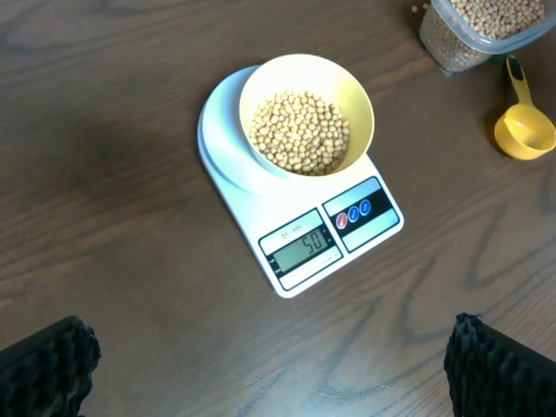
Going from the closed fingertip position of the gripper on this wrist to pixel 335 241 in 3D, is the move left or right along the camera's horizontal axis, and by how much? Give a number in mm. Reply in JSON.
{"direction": "right", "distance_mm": 57}

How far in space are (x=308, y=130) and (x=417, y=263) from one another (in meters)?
0.179

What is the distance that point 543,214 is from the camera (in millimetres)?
436

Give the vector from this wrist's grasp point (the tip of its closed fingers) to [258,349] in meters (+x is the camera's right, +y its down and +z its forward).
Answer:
(-0.016, 0.096, 0.251)

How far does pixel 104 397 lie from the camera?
31.5 cm

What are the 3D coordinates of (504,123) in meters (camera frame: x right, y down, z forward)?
(0.256, -0.096, 0.424)

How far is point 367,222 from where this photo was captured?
1.240 feet

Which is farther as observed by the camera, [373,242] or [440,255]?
[440,255]

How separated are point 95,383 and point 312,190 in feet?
0.846

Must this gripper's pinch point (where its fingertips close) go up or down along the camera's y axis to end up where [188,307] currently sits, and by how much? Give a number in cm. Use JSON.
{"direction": "down", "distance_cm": 5.7}

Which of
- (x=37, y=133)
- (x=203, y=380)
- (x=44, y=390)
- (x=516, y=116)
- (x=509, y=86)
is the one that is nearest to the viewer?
(x=44, y=390)

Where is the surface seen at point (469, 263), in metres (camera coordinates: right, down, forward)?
(0.206, 0.059, 0.403)

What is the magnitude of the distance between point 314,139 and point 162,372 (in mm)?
251

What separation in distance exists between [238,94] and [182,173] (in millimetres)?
96

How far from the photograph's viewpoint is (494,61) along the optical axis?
1.597 ft

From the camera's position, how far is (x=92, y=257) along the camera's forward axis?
13.55 inches

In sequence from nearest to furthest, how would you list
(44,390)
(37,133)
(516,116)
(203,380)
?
(44,390) → (203,380) → (37,133) → (516,116)

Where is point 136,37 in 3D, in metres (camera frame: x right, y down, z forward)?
(-0.158, -0.190, 0.415)

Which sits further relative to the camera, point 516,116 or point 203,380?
point 516,116

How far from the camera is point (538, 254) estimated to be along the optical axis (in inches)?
16.55

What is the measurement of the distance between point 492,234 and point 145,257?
37.0cm

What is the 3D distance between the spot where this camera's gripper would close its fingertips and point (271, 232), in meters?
0.261

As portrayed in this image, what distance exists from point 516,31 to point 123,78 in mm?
451

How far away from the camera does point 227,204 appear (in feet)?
1.174

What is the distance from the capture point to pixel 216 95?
0.368 meters

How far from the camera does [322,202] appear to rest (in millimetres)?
371

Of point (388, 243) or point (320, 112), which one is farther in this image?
point (388, 243)
